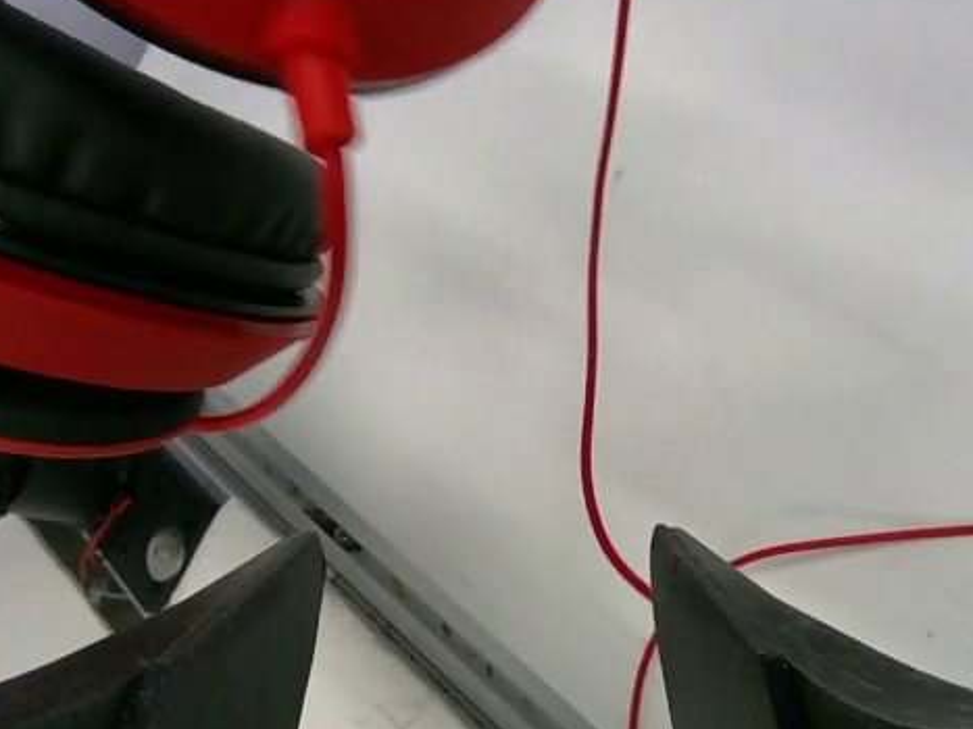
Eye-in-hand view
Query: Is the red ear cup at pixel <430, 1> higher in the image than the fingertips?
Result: yes
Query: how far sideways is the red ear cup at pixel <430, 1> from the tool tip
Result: 0.4 centimetres to the left
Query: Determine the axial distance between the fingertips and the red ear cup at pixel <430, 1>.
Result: 1.5 centimetres
